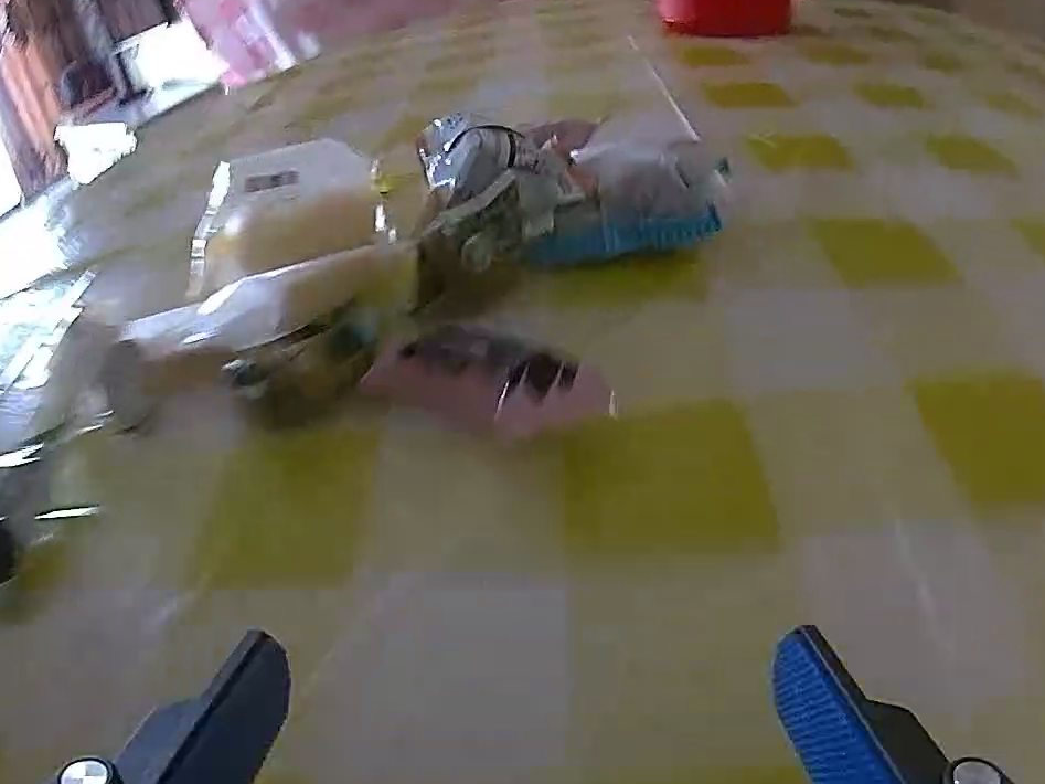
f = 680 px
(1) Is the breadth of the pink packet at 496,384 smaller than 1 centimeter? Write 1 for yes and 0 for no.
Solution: 0
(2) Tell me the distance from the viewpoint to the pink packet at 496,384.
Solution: Relative to the camera, the pink packet at 496,384 sits at a depth of 19.5 centimeters.
